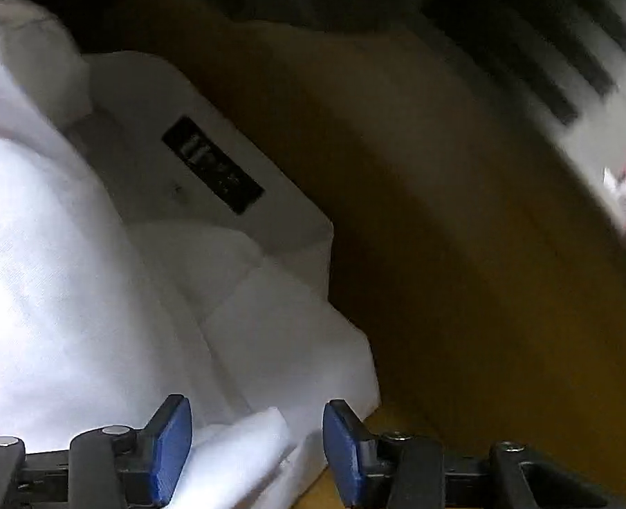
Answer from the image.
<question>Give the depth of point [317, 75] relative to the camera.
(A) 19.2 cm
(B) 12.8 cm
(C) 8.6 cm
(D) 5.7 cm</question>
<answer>A</answer>
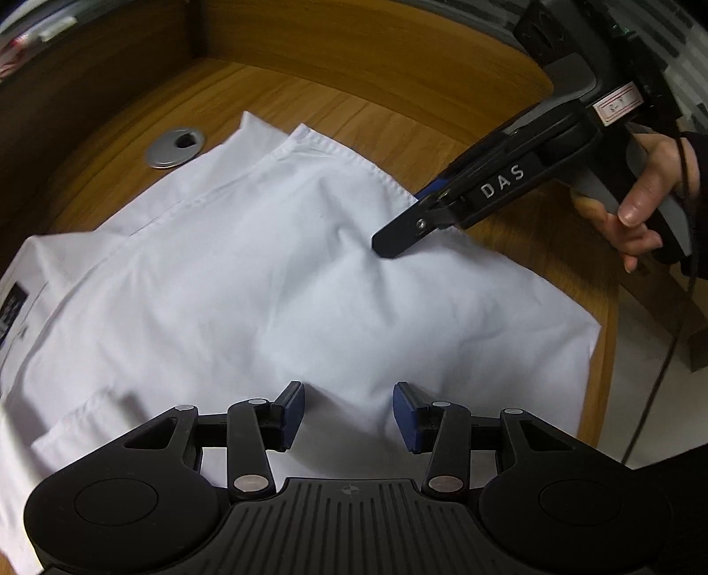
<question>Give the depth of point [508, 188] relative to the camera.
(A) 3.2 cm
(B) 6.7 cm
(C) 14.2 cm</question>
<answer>C</answer>
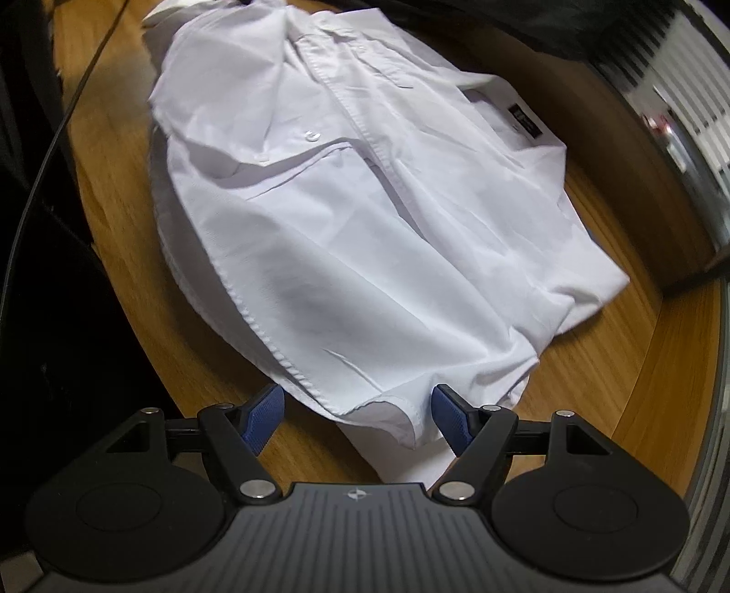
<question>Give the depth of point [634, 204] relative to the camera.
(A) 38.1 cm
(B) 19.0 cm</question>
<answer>A</answer>
